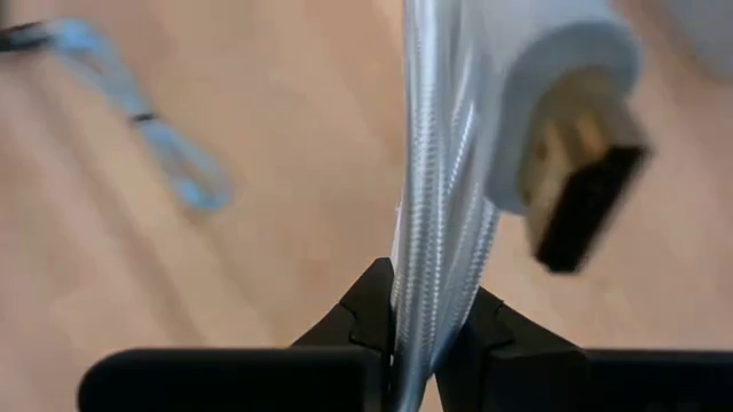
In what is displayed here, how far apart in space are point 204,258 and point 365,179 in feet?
0.448

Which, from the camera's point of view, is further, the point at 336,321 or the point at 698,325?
the point at 698,325

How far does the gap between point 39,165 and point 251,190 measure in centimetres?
16.7

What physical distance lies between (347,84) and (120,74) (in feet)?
0.561

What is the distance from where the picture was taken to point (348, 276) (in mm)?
276

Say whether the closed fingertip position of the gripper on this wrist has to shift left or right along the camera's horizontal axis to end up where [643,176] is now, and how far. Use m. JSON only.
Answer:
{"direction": "right", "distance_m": 0.185}

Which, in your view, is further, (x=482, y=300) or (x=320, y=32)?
(x=320, y=32)

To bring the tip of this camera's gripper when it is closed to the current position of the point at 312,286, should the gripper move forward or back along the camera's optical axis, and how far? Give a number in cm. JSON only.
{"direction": "forward", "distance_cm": 16.9}

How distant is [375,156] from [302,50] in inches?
3.65

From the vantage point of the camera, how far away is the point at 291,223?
276mm

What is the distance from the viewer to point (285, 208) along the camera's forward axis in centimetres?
27.5

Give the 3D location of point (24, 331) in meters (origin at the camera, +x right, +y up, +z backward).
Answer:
(-0.271, -0.098, -0.290)

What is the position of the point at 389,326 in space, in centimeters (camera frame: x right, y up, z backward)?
(0.4, -2.3, -7.0)

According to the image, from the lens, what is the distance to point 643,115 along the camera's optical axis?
259 millimetres

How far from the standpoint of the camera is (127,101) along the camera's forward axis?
0.276 meters

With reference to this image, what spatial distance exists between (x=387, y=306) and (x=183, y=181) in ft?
0.827

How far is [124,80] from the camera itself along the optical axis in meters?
0.275

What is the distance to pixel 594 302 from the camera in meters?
0.268

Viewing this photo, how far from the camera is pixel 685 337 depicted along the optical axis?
26.7 centimetres

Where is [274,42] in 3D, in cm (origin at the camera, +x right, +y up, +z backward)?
(-6.9, 12.0, -26.9)

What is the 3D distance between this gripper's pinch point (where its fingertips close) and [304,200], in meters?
0.177

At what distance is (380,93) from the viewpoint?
26.8 centimetres

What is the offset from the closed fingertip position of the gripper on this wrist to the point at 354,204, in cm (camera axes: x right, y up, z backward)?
(-2.1, 2.1, -16.4)

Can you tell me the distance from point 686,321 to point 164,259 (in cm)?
38.9

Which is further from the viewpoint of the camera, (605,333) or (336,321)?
(605,333)
